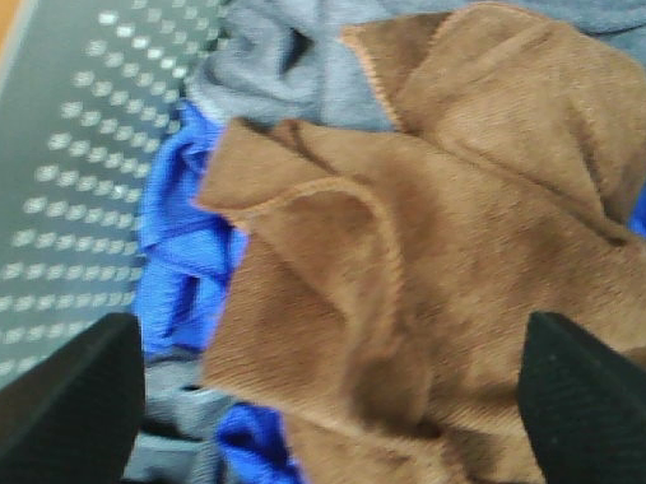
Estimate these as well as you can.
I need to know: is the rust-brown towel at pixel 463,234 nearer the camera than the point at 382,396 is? No.
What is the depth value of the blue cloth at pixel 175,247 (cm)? It's roughly 25.7 cm from the lens.
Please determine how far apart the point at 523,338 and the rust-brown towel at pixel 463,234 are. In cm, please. Looks like 3.5 cm.
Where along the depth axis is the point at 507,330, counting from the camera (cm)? Depth: 19.4 cm.
